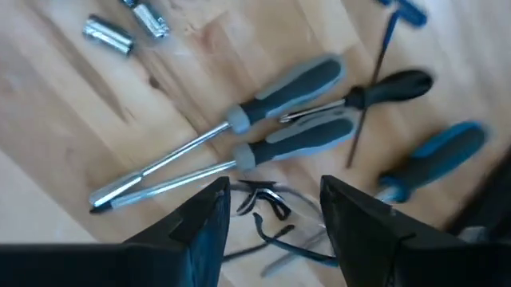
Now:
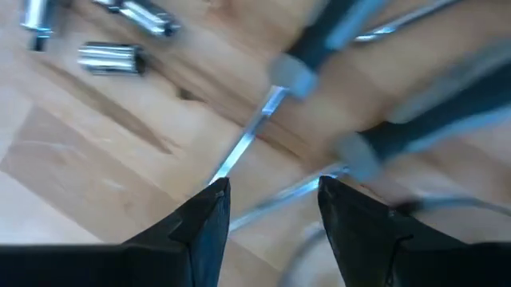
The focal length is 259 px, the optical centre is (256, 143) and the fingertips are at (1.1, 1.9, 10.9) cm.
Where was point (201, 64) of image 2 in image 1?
[174, 67]
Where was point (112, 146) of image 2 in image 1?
[74, 98]
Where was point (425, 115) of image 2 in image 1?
[283, 140]
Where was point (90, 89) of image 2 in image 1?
[69, 44]
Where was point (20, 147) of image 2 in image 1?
out of view
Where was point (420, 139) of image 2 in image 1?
[281, 156]
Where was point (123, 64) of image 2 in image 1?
[118, 45]
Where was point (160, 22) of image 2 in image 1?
[159, 28]
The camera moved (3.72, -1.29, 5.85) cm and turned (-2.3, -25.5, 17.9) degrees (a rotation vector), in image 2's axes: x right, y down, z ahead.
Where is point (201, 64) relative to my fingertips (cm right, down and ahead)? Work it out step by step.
Same point in image 1: (174, 67)
Lens distortion: small
Corrected for the turn = (174, 67) rotated by (2.3, 25.5, -17.9) degrees = (270, 70)
Disparity in x = 270 - 201 = 69 px
Pixels from centre = 270 - 256 = 14 px
Depth = (focal length * move right - pixels from centre * move ahead) / disparity = (259 * 3.72 - 14 * 5.85) / 69 = (963.48 - 81.9) / 69 = 881.58 / 69 = 12.8 cm
Right of the camera = (x - centre x) * depth / focal length = (201 - 256) * 12.8 / 259 = -2.7 cm
Down from the camera = (y - centre y) * depth / focal length = (64 - 143) * 12.8 / 259 = -3.9 cm
From the fingertips = (right, down, depth) - fingertips = (-2.7, -3.9, 12.8) - (1.1, 1.9, 10.9) = (-3.8, -5.8, 1.9) cm
Between the fingers? no
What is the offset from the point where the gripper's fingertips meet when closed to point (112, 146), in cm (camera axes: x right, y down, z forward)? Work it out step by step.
Same point in image 1: (74, 98)
Lens distortion: small
Corrected for the turn = (74, 98) rotated by (2.3, 25.5, -17.9) degrees = (205, 128)
Disparity in x = 205 - 112 = 93 px
Pixels from centre = 205 - 256 = -51 px
Depth = (focal length * move right - pixels from centre * move ahead) / disparity = (259 * 3.72 - (-51) * 5.85) / 93 = (963.48 - (-298.35)) / 93 = 1261.83 / 93 = 13.6 cm
Right of the camera = (x - centre x) * depth / focal length = (112 - 256) * 13.6 / 259 = -7.6 cm
Down from the camera = (y - centre y) * depth / focal length = (146 - 143) * 13.6 / 259 = 0.2 cm
From the fingertips = (right, down, depth) - fingertips = (-7.6, 0.2, 13.6) - (1.1, 1.9, 10.9) = (-8.7, -1.7, 2.7) cm
Between the fingers? no
